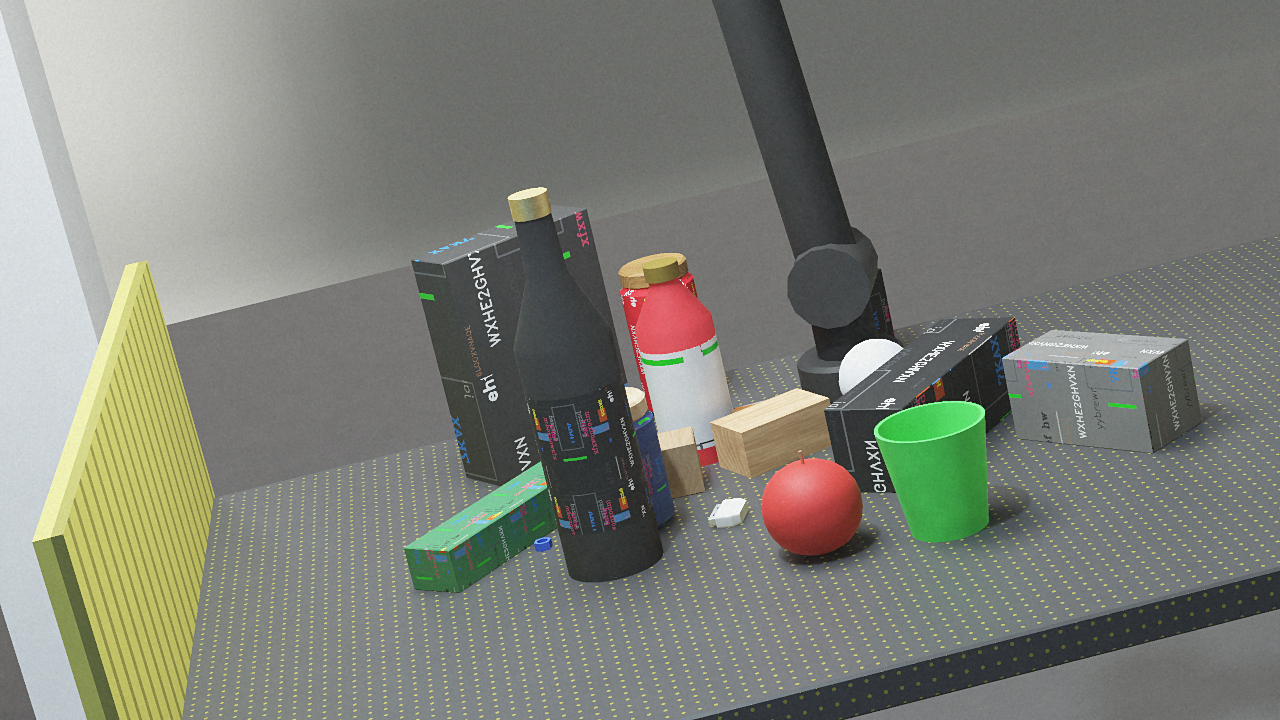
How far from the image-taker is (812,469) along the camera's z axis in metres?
1.950

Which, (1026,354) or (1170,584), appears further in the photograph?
(1026,354)

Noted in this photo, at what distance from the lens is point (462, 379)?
89.64 inches

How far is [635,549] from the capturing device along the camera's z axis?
201.4 cm

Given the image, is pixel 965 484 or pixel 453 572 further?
pixel 453 572

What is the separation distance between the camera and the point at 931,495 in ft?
6.315

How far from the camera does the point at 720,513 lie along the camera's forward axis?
6.794 ft

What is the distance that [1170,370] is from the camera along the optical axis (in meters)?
2.025

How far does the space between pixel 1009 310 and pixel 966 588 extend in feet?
2.119

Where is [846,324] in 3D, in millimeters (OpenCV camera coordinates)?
(178, -31, 2276)

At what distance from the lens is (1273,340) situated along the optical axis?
86.82 inches

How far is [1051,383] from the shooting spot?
2.066 metres

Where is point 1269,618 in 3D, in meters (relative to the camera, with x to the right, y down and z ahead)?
(0.860, 0.353, 3.601)

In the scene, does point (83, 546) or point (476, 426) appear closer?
point (83, 546)

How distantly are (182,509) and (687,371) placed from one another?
44.1 centimetres

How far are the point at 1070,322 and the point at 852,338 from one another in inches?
8.63

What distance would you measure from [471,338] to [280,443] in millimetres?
3260
